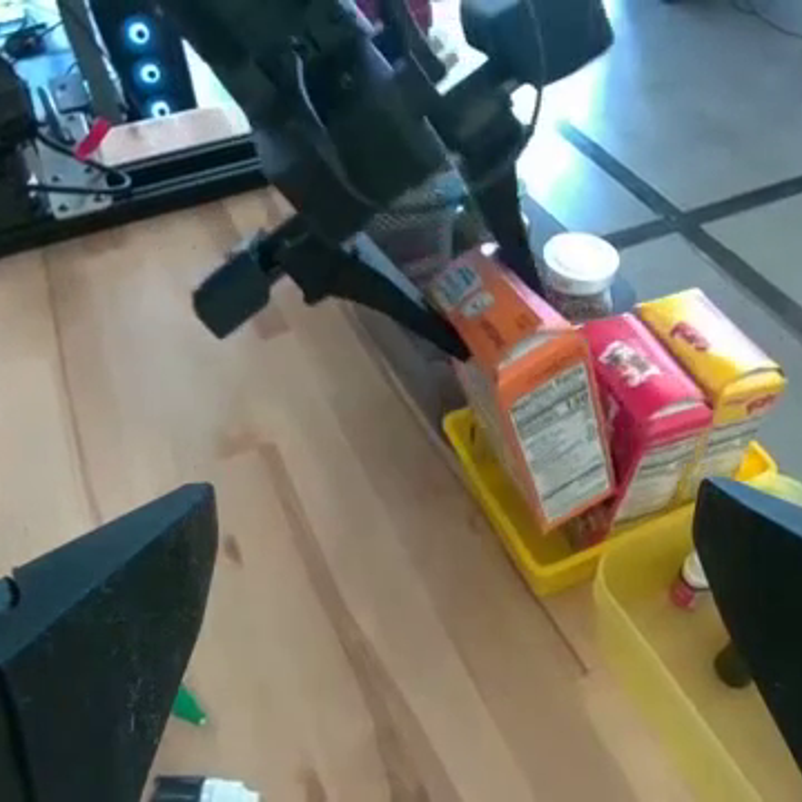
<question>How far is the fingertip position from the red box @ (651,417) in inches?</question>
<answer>Around 9.4 inches.</answer>
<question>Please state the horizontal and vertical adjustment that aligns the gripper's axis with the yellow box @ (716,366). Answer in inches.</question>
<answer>Right by 5.4 inches, down by 2.0 inches.</answer>
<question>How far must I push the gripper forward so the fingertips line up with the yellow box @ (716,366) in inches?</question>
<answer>Around 9.0 inches.</answer>
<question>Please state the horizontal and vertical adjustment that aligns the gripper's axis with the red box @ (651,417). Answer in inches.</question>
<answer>Right by 3.9 inches, down by 2.6 inches.</answer>
